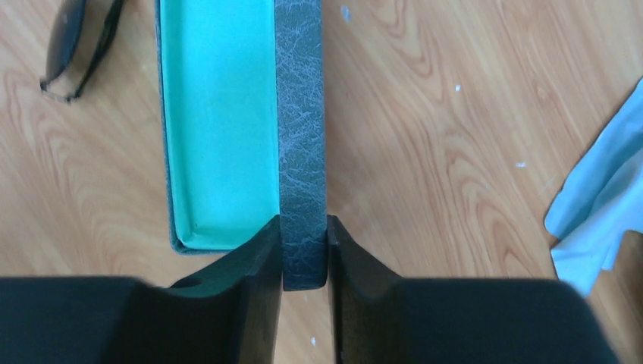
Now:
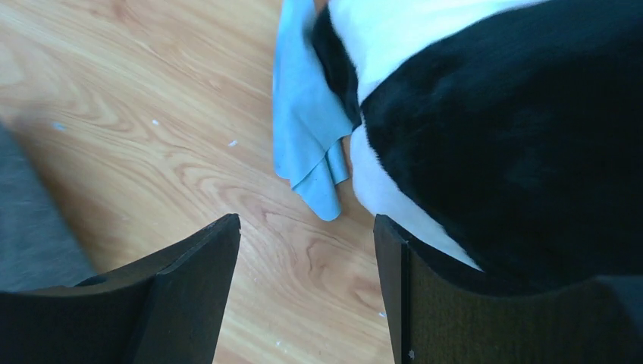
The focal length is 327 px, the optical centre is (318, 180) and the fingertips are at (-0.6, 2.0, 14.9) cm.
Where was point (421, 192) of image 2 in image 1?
out of view
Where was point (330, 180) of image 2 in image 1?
[600, 265]
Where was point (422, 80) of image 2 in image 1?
out of view
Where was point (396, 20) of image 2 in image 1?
out of view
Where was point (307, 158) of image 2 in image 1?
[603, 240]
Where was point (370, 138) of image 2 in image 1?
out of view
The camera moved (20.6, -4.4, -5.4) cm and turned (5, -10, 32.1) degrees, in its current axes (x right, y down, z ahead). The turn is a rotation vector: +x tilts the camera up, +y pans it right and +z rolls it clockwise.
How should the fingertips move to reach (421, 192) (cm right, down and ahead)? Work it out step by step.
In image 1: out of view, so can't triangulate
Depth by eye: about 14.1 cm
Right of the camera = (x - centre x) * depth / focal length = (421 - 318) * 14.1 / 327 = 4.4 cm
Down from the camera = (y - centre y) * depth / focal length = (192 - 180) * 14.1 / 327 = 0.5 cm
From the fingertips = (right, down, depth) - fingertips = (4.4, 0.5, 14.1) - (-0.6, 2.0, 14.9) = (5.0, -1.5, -0.8) cm
Would closing now pinch that exact spot? no
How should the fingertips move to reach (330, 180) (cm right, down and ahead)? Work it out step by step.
In image 1: (600, 265)
Lens distortion: small
Corrected for the turn = (600, 265) rotated by (-5, 10, -32.1) degrees = (730, 98)
Shift in x = 730 - 330 = 400 px
Pixels from centre = 730 - 318 = 412 px
Depth = (focal length * move right - pixels from centre * move ahead) / shift = (327 * 20.6 - 412 * (-5.4)) / 400 = (6736.2 - (-2224.8)) / 400 = 8961 / 400 = 22.4 cm
Right of the camera = (x - centre x) * depth / focal length = (330 - 318) * 22.4 / 327 = 0.8 cm
Down from the camera = (y - centre y) * depth / focal length = (180 - 180) * 22.4 / 327 = 0.0 cm
From the fingertips = (right, down, depth) - fingertips = (0.8, 0.0, 22.4) - (-0.6, 2.0, 14.9) = (1.4, -2.0, 7.5) cm
Would closing now pinch that exact spot? no
